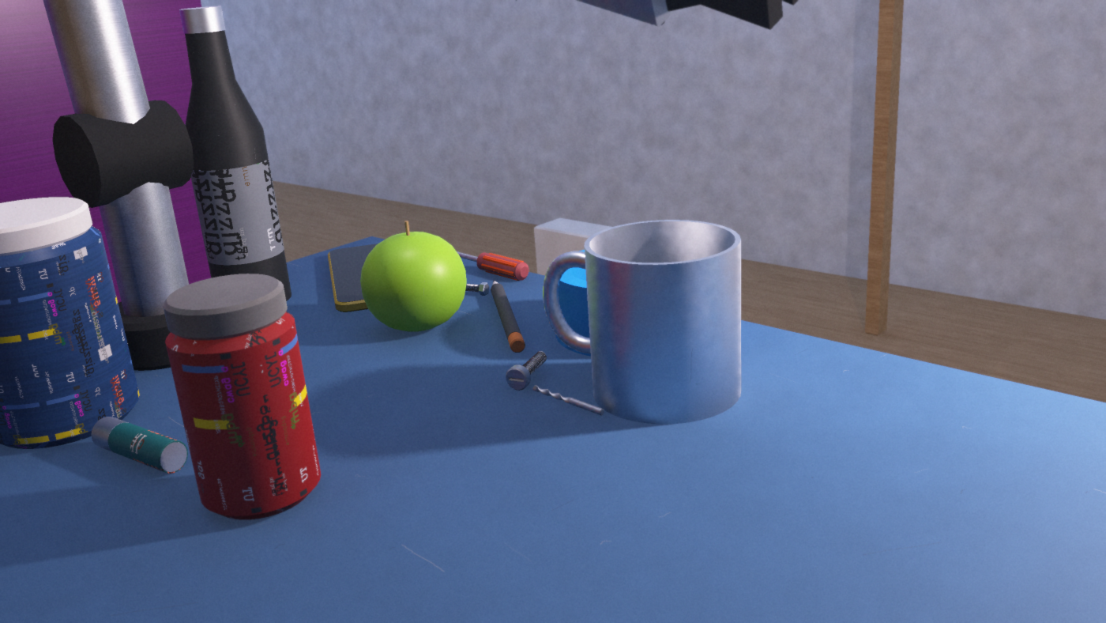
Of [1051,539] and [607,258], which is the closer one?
[1051,539]

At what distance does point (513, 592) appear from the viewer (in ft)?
1.362

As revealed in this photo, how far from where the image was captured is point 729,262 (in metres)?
0.533

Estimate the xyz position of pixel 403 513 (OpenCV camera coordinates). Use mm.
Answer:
(-73, 99, 481)

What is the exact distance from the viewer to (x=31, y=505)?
1.684 feet

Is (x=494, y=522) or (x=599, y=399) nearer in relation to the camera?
(x=494, y=522)

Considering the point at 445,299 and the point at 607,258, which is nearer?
the point at 607,258

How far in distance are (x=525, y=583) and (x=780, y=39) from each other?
2767 millimetres

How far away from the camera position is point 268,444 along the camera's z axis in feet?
1.540

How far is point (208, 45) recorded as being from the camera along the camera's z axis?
2.377ft

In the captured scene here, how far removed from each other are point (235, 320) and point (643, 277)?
209 mm

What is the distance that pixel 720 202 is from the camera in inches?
128.01

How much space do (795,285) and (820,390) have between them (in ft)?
8.121

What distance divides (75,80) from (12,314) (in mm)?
173

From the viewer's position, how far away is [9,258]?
536 millimetres

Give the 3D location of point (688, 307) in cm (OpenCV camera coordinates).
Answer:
(7.3, -0.2, 52.6)

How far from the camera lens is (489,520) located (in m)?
0.469
